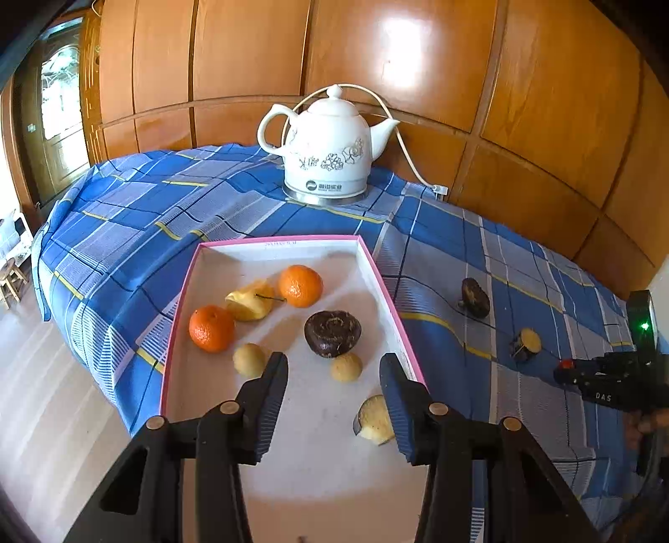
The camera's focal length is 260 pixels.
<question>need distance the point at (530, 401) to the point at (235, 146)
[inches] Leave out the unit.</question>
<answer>31.6</answer>
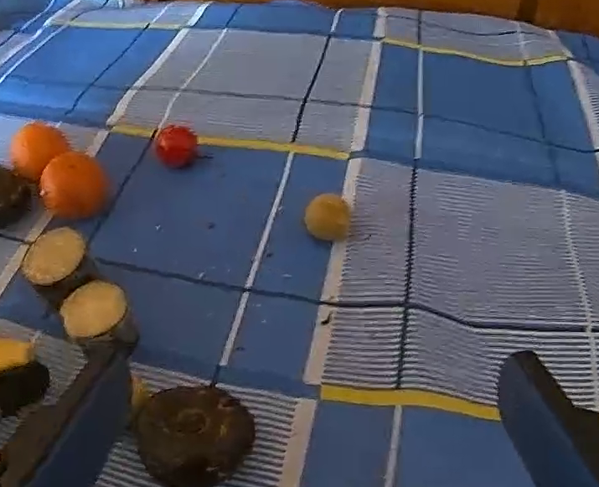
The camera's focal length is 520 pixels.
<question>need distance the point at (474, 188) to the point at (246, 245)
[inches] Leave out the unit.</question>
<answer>5.4</answer>
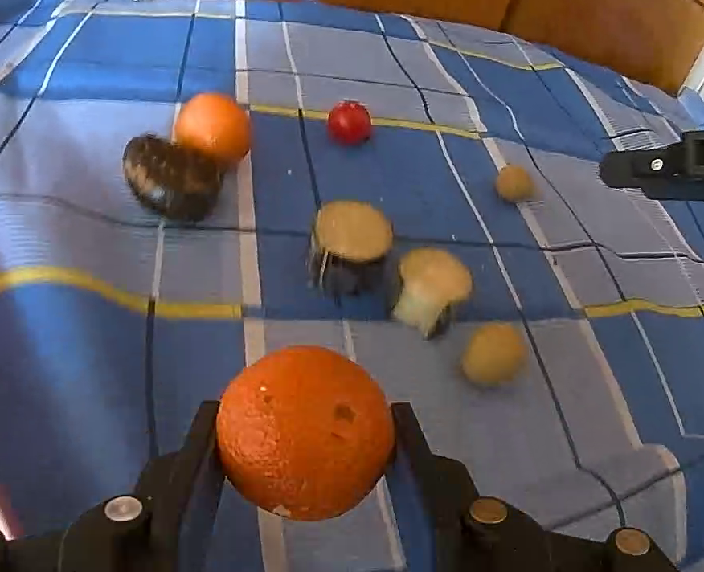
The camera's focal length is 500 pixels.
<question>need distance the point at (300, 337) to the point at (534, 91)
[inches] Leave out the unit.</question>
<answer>14.6</answer>
